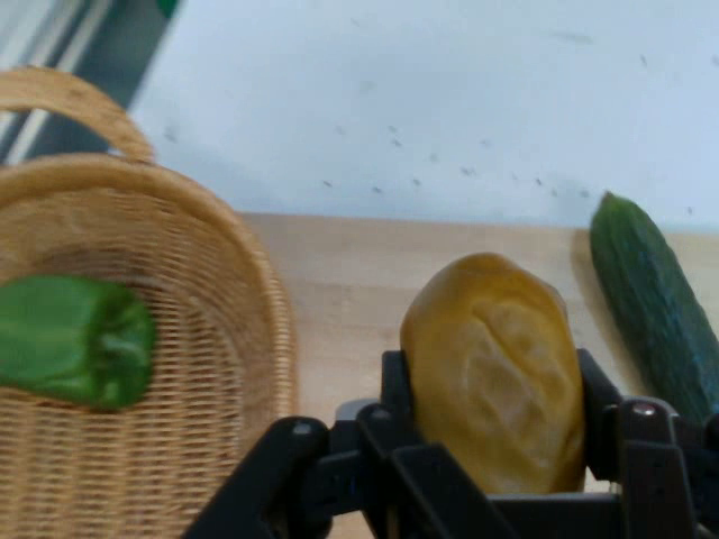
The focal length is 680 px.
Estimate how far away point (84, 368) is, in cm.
33.7
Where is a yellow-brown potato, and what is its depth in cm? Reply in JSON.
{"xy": [495, 371], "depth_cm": 15.4}
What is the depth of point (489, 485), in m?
0.147
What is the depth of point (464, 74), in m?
0.463
